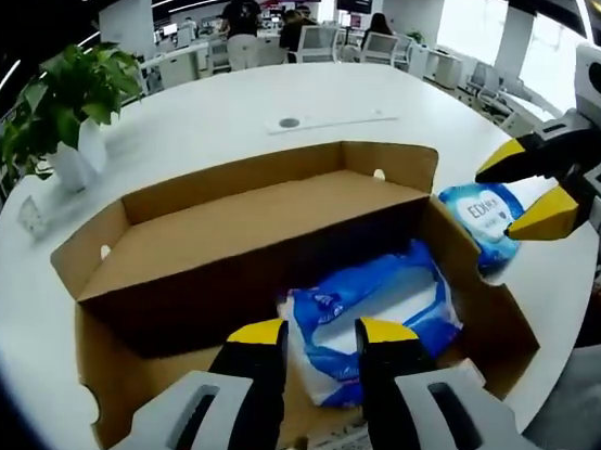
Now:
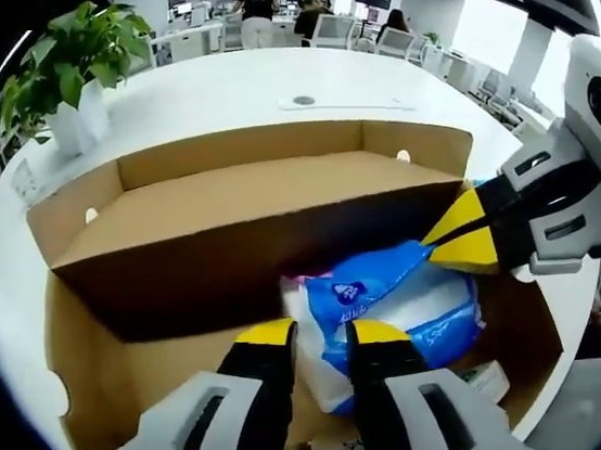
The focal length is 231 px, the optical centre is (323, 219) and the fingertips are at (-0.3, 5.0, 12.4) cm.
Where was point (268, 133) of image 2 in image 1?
[257, 164]
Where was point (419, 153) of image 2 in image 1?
[392, 172]
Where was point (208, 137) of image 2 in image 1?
[205, 172]
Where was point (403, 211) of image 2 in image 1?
[379, 229]
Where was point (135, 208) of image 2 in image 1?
[143, 243]
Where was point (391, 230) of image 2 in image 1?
[369, 246]
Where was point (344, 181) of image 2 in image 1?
[327, 205]
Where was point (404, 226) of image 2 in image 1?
[380, 242]
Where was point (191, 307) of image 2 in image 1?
[200, 324]
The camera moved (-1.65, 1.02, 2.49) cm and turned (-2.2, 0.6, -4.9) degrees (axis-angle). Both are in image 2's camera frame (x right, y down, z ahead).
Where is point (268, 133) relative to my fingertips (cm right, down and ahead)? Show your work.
In image 1: (257, 164)
Lens distortion: too large to triangulate
Depth by eye ≈ 22.7 cm
Right of the camera ≈ -5.8 cm
Down from the camera ≈ -9.0 cm
From the fingertips = (right, down, depth) - fingertips = (-5.8, -9.0, 22.7) - (-0.3, 5.0, 12.4) = (-5.5, -14.0, 10.3) cm
Between the fingers? no
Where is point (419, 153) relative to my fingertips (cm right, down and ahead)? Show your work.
In image 1: (392, 172)
Lens distortion: too large to triangulate
Depth by eye ≈ 18.9 cm
Right of the camera ≈ 8.6 cm
Down from the camera ≈ -5.9 cm
From the fingertips = (right, down, depth) - fingertips = (8.6, -5.9, 18.9) - (-0.3, 5.0, 12.4) = (8.9, -10.9, 6.5) cm
Between the fingers? no
